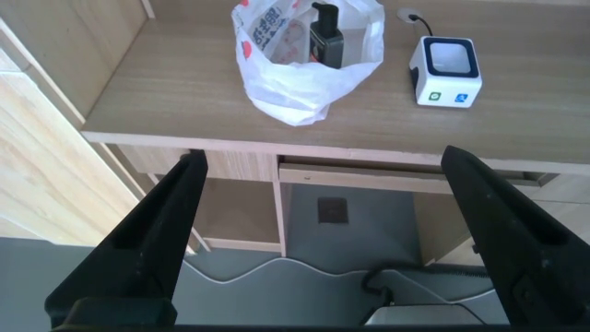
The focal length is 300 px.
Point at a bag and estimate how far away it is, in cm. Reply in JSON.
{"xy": [295, 75], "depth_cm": 44.4}
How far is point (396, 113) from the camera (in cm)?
52.3
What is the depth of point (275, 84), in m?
0.458
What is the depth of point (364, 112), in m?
0.524
